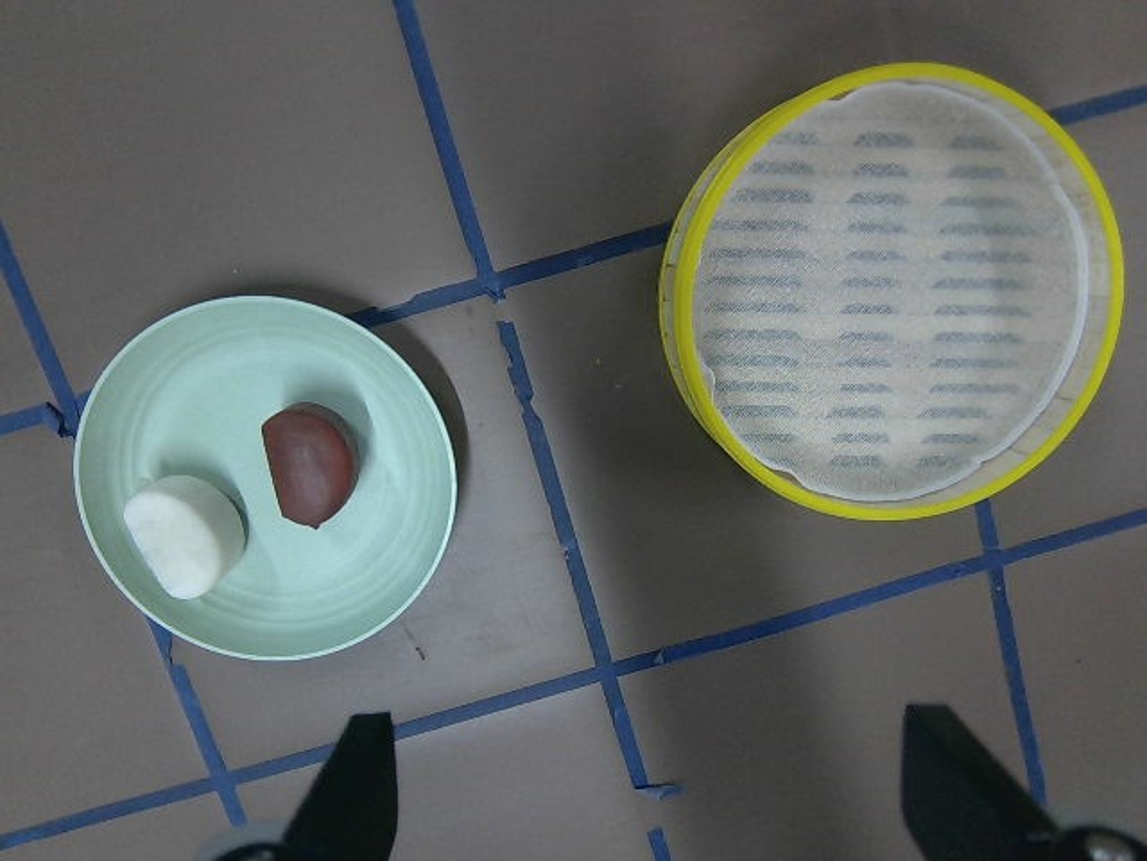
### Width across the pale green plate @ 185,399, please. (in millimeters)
199 millimeters

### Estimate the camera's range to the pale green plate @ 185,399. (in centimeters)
45.3 centimeters

